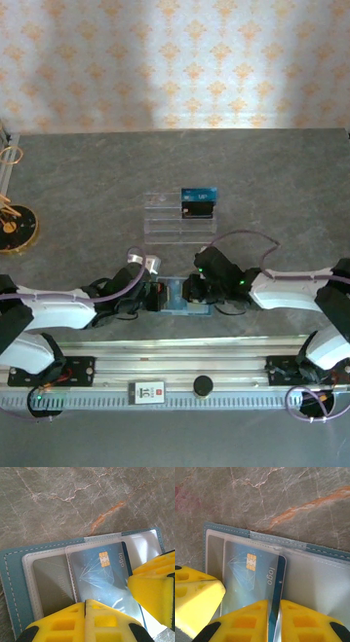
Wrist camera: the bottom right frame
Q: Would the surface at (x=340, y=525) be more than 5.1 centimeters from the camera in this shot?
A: Yes.
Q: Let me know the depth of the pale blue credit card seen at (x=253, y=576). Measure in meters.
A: Around 0.10 meters.
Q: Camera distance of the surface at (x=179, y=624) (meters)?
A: Around 0.09 meters.
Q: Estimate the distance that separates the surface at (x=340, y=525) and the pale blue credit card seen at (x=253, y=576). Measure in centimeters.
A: Around 7 centimeters.
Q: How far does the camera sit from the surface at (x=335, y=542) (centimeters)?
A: Around 7 centimeters.
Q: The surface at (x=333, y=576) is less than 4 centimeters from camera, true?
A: No.
